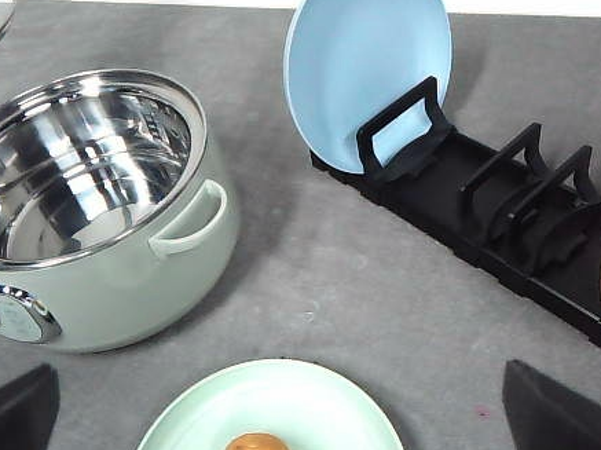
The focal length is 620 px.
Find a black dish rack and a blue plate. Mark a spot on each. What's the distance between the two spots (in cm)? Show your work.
Black dish rack: at (484, 200), depth ≈ 56.9 cm
Blue plate: at (369, 35), depth ≈ 59.5 cm
Offset in the image plane ≈ 18.9 cm
Depth offset = 59.5 - 56.9 = 2.6 cm
Total distance = √(offset in the image plane² + depth offset²) = √(18.9² + 2.6²) = 19.1 cm
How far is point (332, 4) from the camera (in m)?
0.554
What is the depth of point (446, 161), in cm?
61.9
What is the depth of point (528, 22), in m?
0.760
